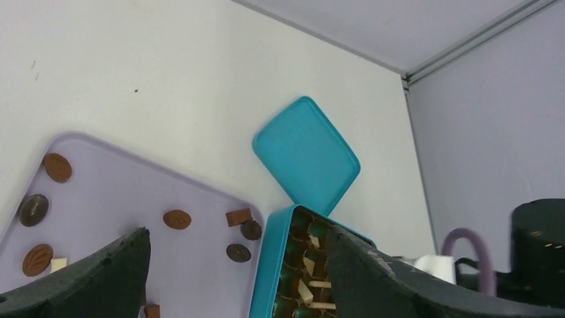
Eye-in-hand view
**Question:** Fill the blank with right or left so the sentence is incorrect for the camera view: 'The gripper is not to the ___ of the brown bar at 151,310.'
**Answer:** Right

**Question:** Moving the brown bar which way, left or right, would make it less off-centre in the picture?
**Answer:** Right

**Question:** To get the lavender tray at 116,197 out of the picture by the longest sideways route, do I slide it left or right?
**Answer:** Right

